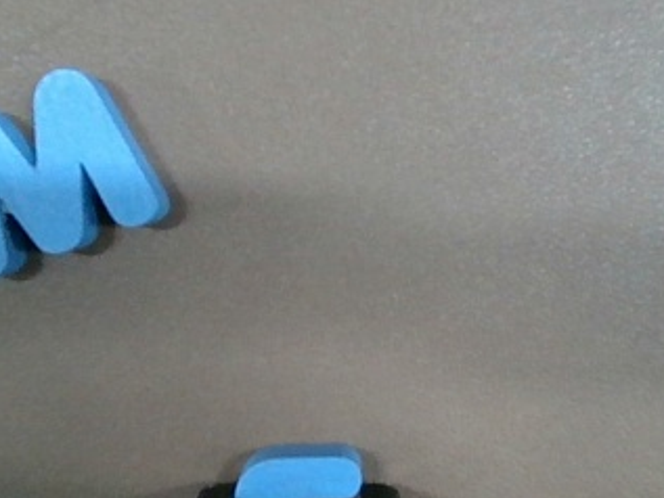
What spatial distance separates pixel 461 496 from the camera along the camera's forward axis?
0.157 m

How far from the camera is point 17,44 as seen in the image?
0.507ft

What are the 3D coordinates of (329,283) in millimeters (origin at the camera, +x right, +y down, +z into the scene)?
(0, 7, 155)

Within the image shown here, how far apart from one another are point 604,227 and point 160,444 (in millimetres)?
95

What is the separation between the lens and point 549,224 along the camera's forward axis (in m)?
0.152

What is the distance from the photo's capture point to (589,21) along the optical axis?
0.486 ft

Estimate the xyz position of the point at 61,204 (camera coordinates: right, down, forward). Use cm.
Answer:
(-4.9, -0.8, 14.9)

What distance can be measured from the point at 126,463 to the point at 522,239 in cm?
8.8

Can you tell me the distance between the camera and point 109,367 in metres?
0.159

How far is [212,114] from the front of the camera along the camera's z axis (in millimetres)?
154

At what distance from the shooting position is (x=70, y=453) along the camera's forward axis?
161mm

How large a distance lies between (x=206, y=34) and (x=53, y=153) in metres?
0.036

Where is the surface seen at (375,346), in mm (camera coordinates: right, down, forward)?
(8, 19, 156)

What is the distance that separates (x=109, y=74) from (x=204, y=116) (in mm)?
20

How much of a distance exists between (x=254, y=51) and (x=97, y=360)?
2.64 inches

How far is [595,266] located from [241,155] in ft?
0.230

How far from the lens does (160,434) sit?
0.160m

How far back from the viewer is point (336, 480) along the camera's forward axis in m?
0.151
